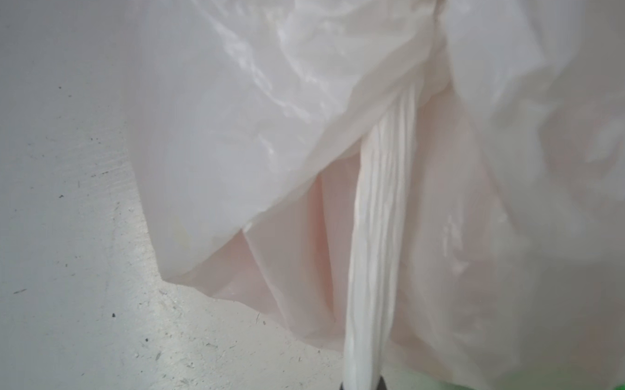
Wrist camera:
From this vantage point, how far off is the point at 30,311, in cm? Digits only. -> 20.6
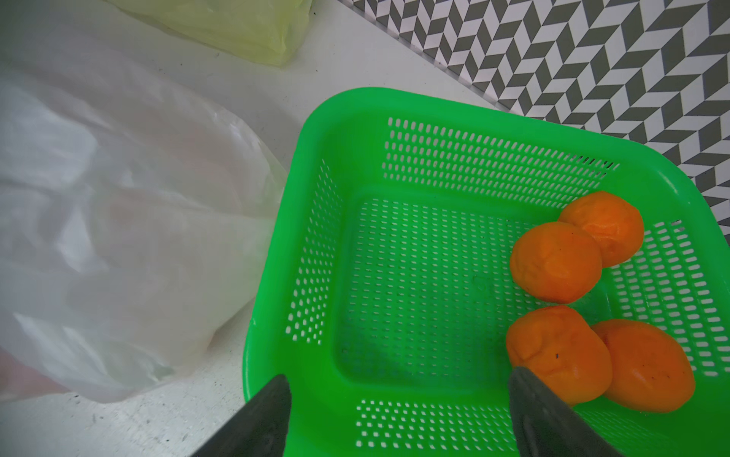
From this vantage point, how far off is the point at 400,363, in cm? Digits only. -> 23.2
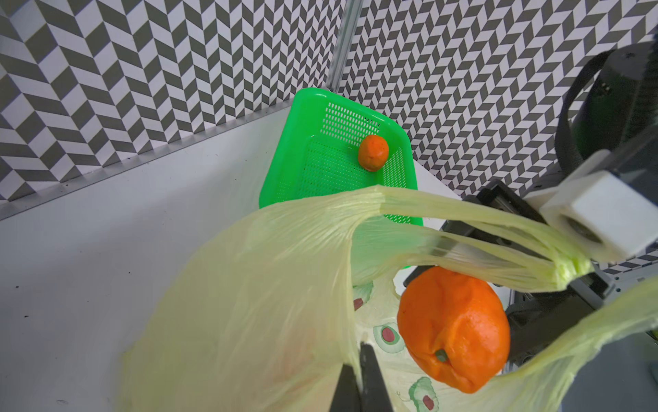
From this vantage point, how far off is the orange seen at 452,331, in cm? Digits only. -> 13.3
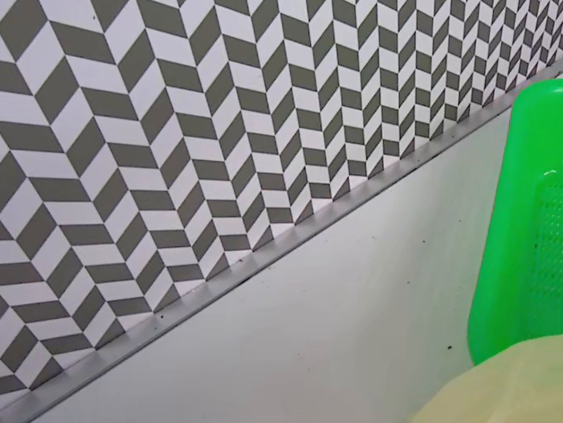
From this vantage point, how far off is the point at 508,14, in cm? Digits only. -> 58.9
